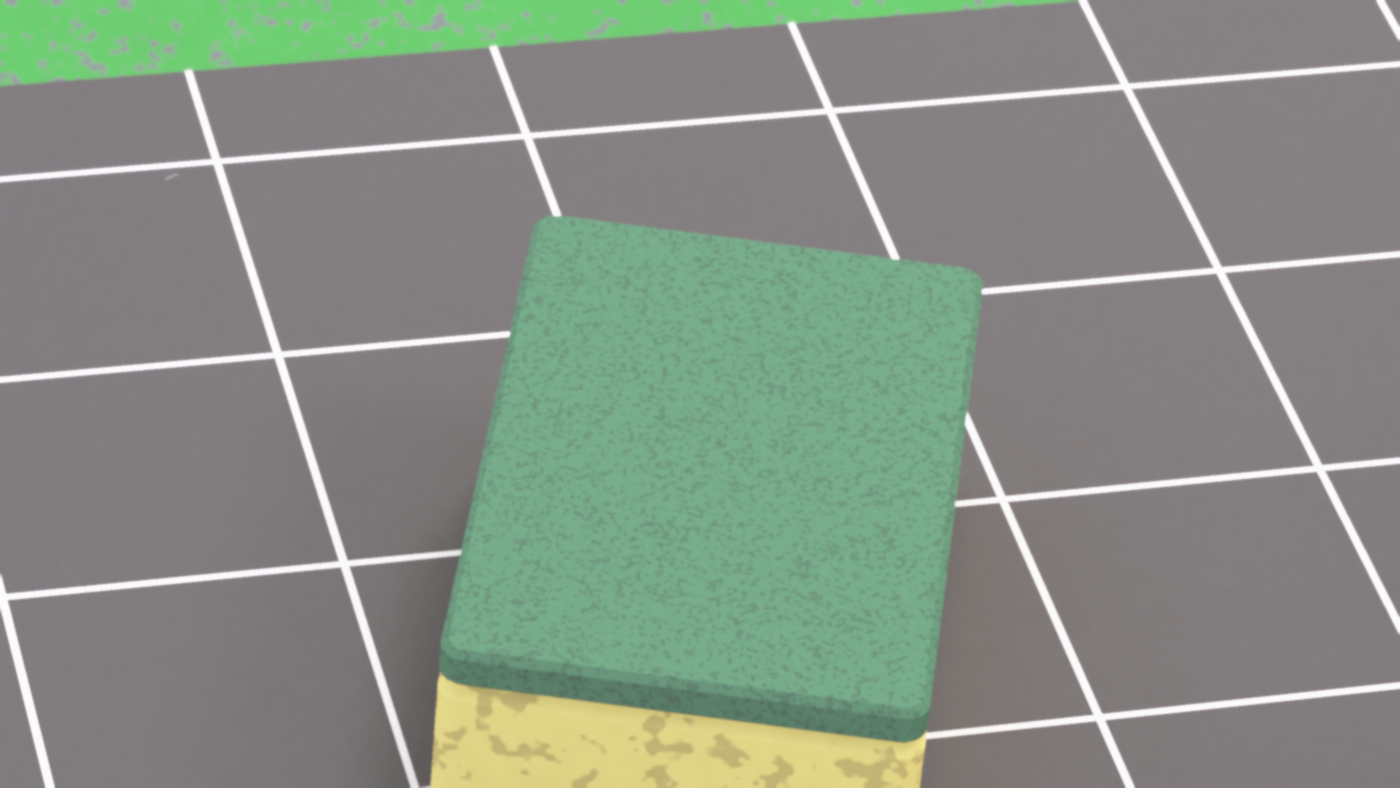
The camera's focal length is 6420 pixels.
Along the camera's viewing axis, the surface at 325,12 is 2.201 metres out.
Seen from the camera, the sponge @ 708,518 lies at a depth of 0.855 metres.
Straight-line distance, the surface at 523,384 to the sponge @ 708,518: 0.037 metres.
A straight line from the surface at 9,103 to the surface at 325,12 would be 1.220 metres long.
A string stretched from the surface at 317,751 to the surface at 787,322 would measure 0.089 metres.
